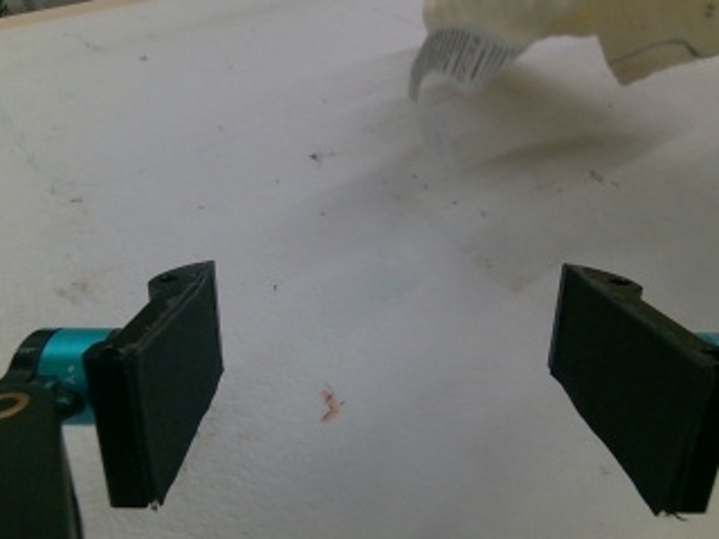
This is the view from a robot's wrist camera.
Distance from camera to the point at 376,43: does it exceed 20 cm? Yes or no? Yes
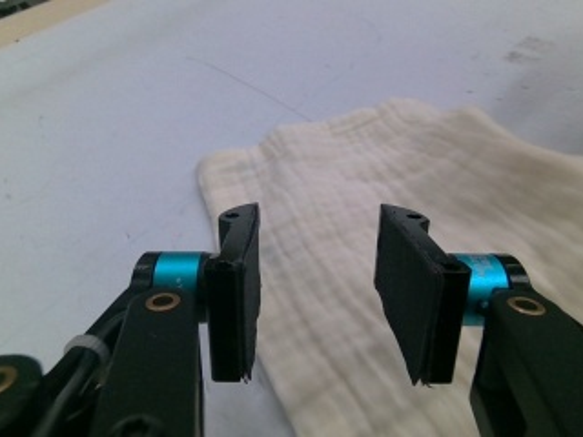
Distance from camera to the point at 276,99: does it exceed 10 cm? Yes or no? Yes
